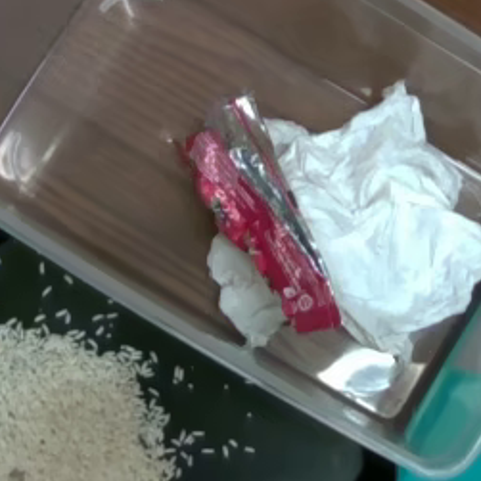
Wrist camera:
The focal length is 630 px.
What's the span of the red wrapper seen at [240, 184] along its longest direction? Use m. 0.124 m
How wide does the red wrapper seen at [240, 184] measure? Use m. 0.038 m
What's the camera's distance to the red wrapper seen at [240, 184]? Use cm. 32.4 cm
